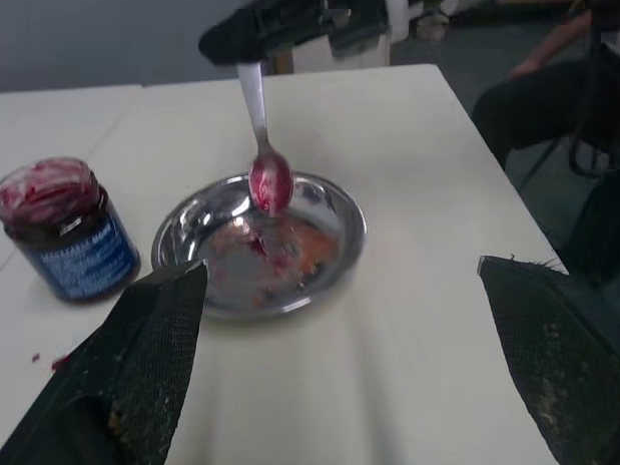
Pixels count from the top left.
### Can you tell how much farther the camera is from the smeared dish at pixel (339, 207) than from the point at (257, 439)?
The smeared dish at pixel (339, 207) sits 9.4 cm further back.

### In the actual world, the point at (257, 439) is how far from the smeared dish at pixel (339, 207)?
That's roughly 15.5 cm.

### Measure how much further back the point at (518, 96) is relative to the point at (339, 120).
44.8 cm, approximately.

